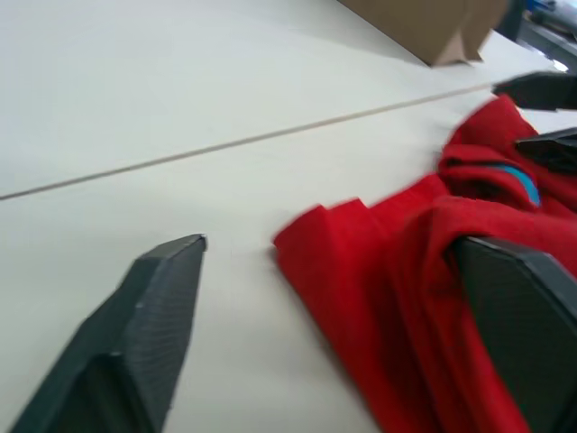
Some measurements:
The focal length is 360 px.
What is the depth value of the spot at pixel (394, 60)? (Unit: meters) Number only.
0.316

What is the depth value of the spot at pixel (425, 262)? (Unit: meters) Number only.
0.097

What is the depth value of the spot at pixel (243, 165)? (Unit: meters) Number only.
0.159

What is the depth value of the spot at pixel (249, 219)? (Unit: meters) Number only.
0.139

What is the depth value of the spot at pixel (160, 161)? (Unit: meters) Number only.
0.145

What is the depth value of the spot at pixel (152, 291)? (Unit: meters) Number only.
0.066

